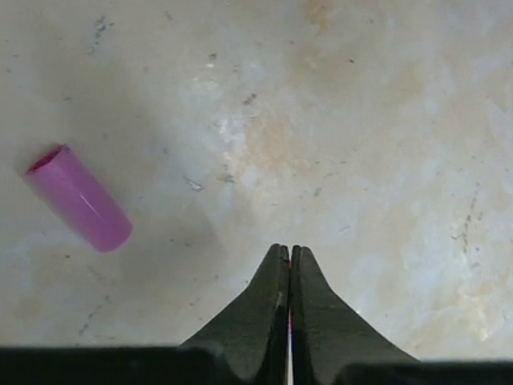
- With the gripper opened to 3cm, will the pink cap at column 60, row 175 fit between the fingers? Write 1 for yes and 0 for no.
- 1
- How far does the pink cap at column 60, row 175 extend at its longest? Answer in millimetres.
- approximately 33mm
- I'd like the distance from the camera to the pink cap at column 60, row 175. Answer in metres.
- approximately 0.139m
